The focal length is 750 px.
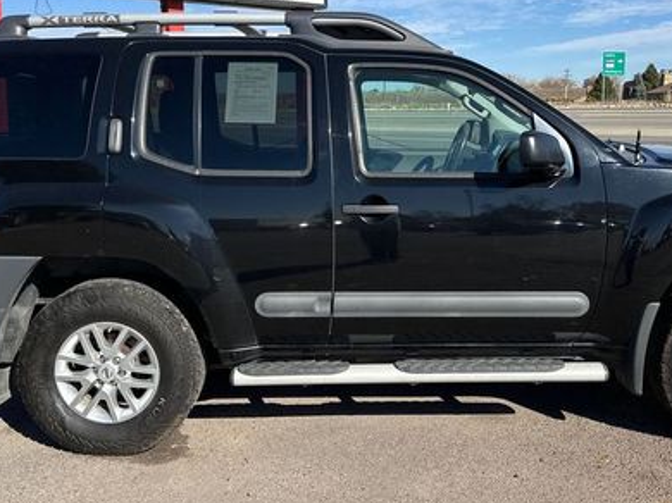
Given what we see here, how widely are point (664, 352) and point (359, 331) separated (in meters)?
1.46

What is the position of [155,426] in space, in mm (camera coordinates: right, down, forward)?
(-845, 818, 3625)

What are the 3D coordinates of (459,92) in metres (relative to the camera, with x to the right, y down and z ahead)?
(0.61, -0.79, 3.62)

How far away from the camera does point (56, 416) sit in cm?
366

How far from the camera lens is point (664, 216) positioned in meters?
3.41

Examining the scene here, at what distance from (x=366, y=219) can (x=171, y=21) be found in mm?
1368

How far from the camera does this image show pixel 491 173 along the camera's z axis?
11.5 ft

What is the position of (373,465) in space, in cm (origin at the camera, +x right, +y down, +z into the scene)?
(17, 98, 349)

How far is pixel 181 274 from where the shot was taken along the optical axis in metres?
3.50

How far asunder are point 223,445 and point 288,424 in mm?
372

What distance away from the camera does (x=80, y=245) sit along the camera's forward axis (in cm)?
352

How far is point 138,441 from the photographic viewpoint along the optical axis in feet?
11.9

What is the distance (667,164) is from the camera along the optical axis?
3482 millimetres

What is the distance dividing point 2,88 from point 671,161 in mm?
3276

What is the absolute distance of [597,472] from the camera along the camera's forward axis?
11.1ft

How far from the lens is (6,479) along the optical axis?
11.4 ft

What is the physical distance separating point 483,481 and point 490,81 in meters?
1.84

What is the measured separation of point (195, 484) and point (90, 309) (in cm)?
94
